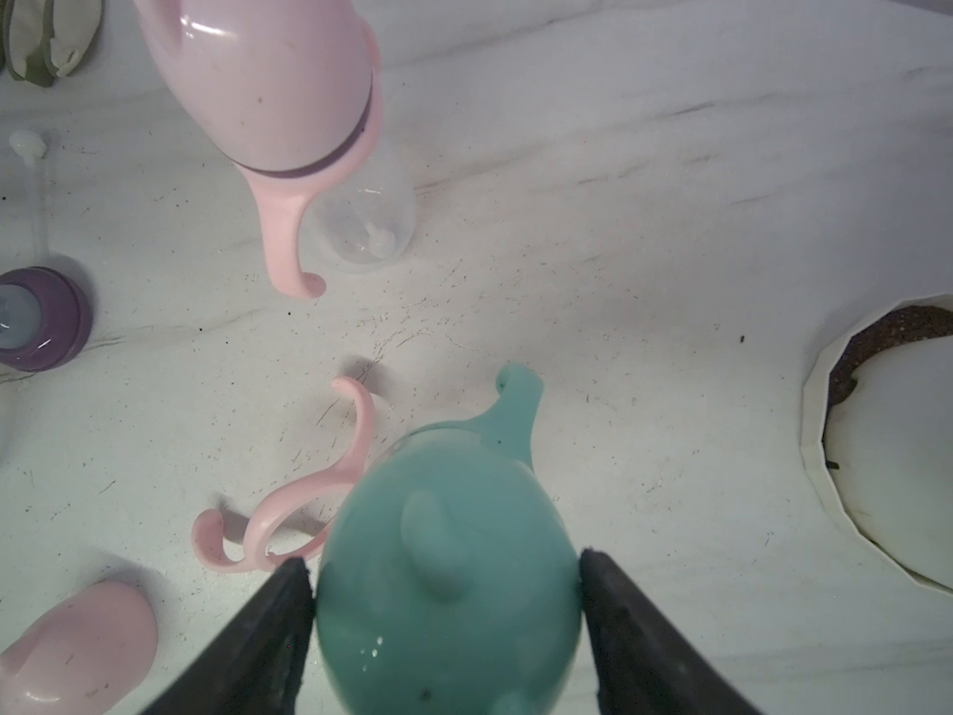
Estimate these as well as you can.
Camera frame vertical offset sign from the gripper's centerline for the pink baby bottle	Up
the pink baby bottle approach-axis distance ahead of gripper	7.5 cm
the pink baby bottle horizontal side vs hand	Left
